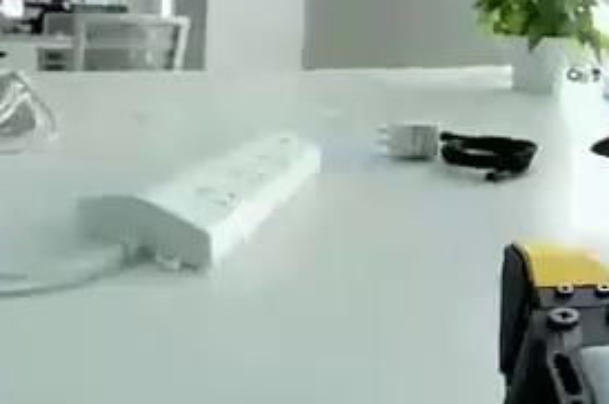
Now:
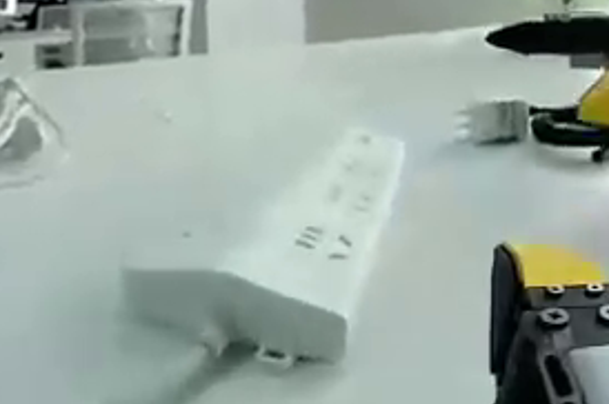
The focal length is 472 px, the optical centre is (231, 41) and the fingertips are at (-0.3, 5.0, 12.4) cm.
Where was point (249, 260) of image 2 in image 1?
[161, 196]
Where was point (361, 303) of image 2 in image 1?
[239, 243]
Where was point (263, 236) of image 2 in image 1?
[176, 184]
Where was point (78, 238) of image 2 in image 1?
[54, 187]
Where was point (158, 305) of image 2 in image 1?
[97, 221]
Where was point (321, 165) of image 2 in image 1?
[240, 152]
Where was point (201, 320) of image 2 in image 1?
[123, 230]
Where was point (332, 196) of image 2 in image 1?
[238, 171]
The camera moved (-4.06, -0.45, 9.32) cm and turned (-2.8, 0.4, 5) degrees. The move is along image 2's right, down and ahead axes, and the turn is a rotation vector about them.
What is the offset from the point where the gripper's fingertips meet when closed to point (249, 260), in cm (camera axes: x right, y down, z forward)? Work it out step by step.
In image 1: (161, 196)
Lens distortion: too large to triangulate
Depth by eye ≈ 15.9 cm
Right of the camera ≈ 0.6 cm
Down from the camera ≈ 8.0 cm
From the fingertips = (right, down, depth) - fingertips = (0.6, 8.0, 15.9) - (-0.3, 5.0, 12.4) = (0.9, 3.0, 3.5) cm
Between the fingers? no
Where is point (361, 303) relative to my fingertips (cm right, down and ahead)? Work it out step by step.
In image 1: (239, 243)
Lens distortion: too large to triangulate
Depth by eye ≈ 16.8 cm
Right of the camera ≈ 5.3 cm
Down from the camera ≈ 10.8 cm
From the fingertips = (right, down, depth) - fingertips = (5.3, 10.8, 16.8) - (-0.3, 5.0, 12.4) = (5.6, 5.8, 4.4) cm
Between the fingers? no
